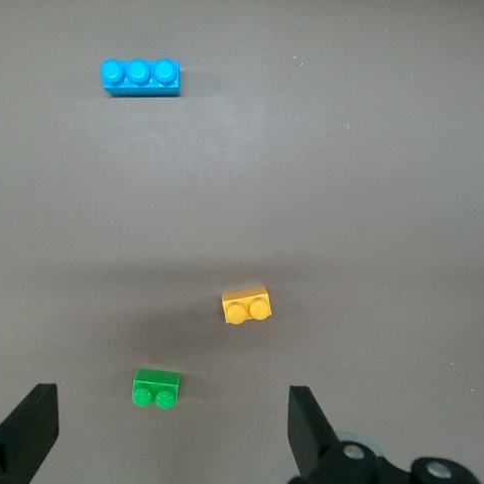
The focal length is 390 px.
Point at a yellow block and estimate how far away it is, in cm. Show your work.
Pixel: (244, 305)
Edge pixels: (224, 310), (270, 301)
Size in the image = sqrt((270 - 224)**2 + (310 - 301)**2) = 47 px
Real size ~ 6.0 cm
Distance from the camera = focal length * real size / size in the image = 390 * 6.0 / 47 = 49.8 cm
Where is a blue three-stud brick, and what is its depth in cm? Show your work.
Pixel: (126, 78)
Edge pixels: (102, 77), (178, 77)
Size in the image = 178 - 102 = 76 px
Real size ~ 9.2 cm
Distance from the camera = focal length * real size / size in the image = 390 * 9.2 / 76 = 47.2 cm
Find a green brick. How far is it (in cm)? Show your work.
Pixel: (154, 385)
Edge pixels: (133, 386), (177, 391)
Size in the image = sqrt((177 - 133)**2 + (391 - 386)**2) = 44 px
Real size ~ 6.1 cm
Distance from the camera = focal length * real size / size in the image = 390 * 6.1 / 44 = 54.1 cm
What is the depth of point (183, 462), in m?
0.597
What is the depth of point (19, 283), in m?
0.554
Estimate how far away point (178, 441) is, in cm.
59.1
